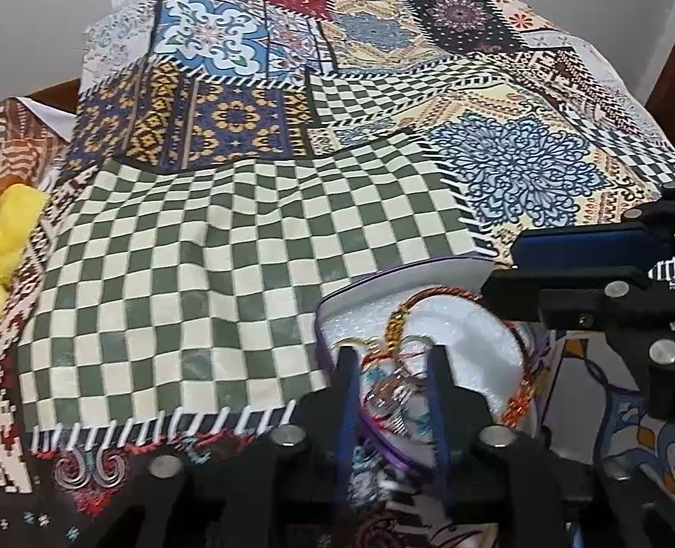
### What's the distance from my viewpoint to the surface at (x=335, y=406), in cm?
9.8

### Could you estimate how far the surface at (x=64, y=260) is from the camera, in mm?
192

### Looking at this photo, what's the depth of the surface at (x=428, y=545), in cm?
12.7

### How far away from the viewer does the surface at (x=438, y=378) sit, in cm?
10.5

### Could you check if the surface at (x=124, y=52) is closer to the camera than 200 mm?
No

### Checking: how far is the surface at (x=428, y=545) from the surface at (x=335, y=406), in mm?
84

